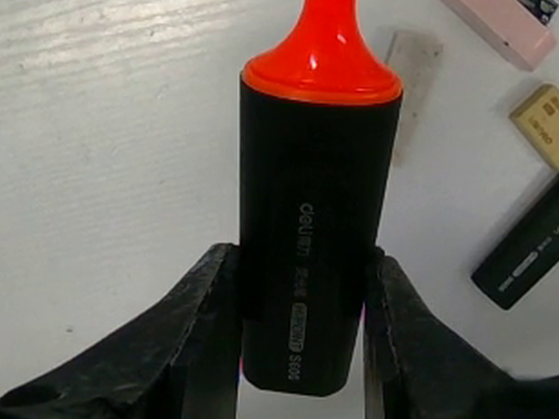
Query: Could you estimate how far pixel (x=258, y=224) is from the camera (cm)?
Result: 13.3 cm
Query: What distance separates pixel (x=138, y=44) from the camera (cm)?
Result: 29.2 cm
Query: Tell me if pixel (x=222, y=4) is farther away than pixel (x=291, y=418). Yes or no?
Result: no
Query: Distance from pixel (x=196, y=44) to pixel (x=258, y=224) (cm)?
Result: 17.7 cm
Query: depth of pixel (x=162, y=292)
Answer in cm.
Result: 31.7 cm
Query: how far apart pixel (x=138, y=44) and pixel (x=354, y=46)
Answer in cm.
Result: 19.2 cm
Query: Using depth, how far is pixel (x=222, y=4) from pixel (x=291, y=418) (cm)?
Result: 18.8 cm
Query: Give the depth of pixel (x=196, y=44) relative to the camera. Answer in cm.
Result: 29.3 cm
